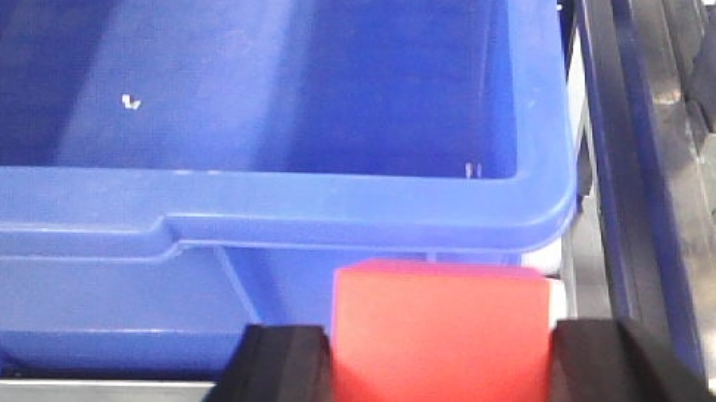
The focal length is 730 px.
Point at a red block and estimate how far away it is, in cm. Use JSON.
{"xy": [439, 345], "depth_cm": 10.6}
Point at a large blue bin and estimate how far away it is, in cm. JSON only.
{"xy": [262, 67], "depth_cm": 47.3}
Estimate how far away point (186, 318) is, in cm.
28.7
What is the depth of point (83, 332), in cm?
30.3
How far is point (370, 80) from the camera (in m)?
0.466
